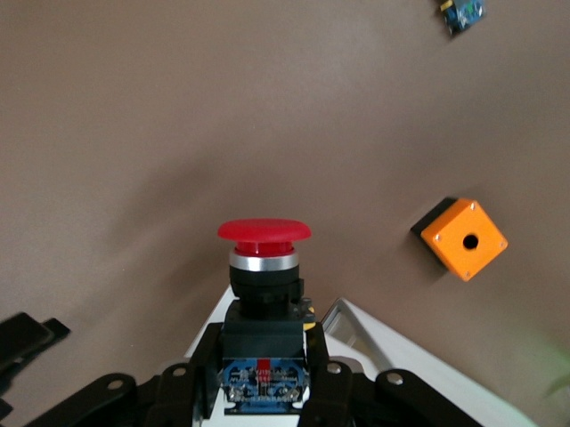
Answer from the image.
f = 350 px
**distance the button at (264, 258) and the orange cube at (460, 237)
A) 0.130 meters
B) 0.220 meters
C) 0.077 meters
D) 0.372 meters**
D

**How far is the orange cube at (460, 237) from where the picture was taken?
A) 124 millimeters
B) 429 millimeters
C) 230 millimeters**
B

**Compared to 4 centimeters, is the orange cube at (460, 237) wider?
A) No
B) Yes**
B

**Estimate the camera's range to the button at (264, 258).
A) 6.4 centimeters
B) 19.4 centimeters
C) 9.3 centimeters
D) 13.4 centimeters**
D

